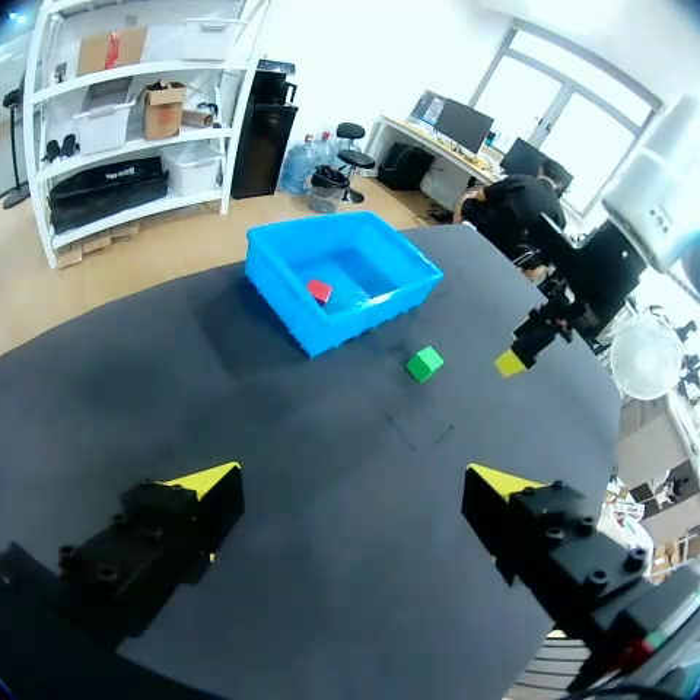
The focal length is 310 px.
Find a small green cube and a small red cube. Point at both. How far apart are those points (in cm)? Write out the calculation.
Small green cube: at (428, 360), depth ≈ 36.4 cm
Small red cube: at (324, 288), depth ≈ 36.6 cm
Gap in the image plane ≈ 15.3 cm
Depth gap = 36.6 − 36.4 = 0.2 cm
Distance = √(gap in the image plane² + depth gap²) = √(15.3² + 0.2²) = 15.3 cm
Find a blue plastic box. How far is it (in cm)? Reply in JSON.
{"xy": [378, 273], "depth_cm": 47.9}
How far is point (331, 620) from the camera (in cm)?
18.9
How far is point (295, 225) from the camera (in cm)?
37.1
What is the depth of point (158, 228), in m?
1.369
